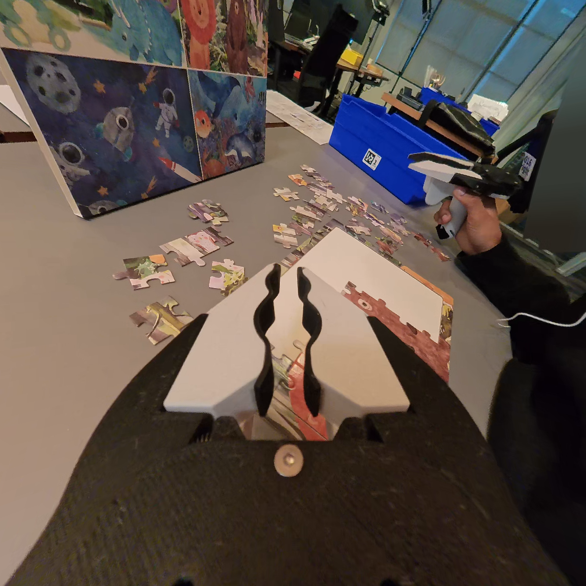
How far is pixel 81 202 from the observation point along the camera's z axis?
21.3 cm

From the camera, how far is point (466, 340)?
12.20 inches

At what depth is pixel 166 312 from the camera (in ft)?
0.639

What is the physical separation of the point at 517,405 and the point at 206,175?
1.464ft

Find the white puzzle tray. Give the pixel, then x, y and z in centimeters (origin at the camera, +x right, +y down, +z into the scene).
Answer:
(364, 269), at (9.7, -3.1, 33.0)

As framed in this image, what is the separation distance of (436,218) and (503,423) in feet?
1.098

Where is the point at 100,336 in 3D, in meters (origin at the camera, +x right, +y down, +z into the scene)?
(-0.131, 0.029, 0.167)

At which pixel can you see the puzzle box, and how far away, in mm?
[127,127], 224 mm

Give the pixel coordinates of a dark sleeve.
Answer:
[523, 301]

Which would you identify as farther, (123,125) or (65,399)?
(123,125)

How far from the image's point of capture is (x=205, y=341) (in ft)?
0.274

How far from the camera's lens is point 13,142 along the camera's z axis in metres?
0.251

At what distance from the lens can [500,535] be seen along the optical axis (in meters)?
0.042

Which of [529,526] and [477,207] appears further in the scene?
[477,207]

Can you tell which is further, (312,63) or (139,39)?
(312,63)

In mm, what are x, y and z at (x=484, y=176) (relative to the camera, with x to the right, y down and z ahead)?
(286, -174, 368)

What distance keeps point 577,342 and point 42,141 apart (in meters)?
0.525

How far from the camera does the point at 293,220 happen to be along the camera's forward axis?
1.130 ft

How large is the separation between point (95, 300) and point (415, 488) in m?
0.218

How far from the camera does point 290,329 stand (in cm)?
22.6
